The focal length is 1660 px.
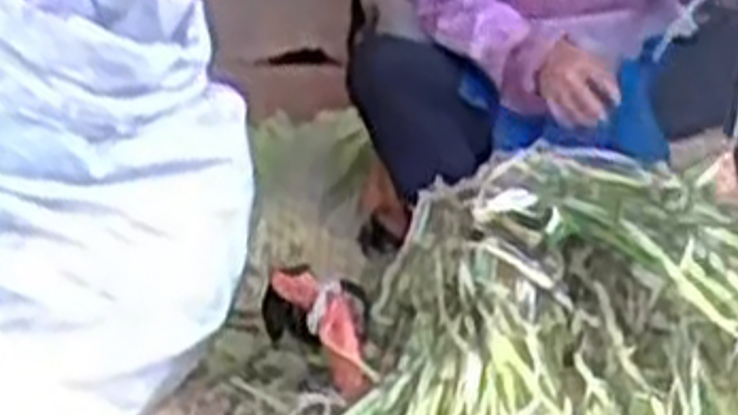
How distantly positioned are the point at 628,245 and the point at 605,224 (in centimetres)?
3.7

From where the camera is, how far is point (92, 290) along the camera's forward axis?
1.81m

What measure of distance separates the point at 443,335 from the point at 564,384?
0.493 ft

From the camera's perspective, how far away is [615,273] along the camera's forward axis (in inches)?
71.28

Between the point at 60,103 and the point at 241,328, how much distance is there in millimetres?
543

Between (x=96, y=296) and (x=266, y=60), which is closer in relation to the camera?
(x=96, y=296)

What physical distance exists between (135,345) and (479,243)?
39.4 cm

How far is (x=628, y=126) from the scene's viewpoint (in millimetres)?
2385

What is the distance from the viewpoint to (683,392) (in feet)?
5.62

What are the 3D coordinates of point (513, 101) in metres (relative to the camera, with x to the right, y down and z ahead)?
(0.193, -0.142, 2.220)

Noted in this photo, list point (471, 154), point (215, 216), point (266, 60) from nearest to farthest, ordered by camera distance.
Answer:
point (215, 216) < point (471, 154) < point (266, 60)

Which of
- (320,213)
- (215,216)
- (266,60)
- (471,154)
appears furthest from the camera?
(266,60)

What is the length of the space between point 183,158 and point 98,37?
0.18 metres

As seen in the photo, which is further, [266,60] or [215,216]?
[266,60]

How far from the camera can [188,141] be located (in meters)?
1.91

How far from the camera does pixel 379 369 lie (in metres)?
1.82

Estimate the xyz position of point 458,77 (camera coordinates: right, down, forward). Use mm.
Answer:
(118, -172, 2212)

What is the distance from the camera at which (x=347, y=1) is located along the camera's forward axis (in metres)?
2.87

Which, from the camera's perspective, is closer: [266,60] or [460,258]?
[460,258]

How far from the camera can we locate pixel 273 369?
2.08m

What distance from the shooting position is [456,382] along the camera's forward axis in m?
1.69

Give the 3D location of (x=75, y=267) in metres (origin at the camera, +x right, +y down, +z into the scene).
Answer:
(-0.313, 0.065, 1.825)

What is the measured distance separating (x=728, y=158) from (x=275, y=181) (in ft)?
2.27
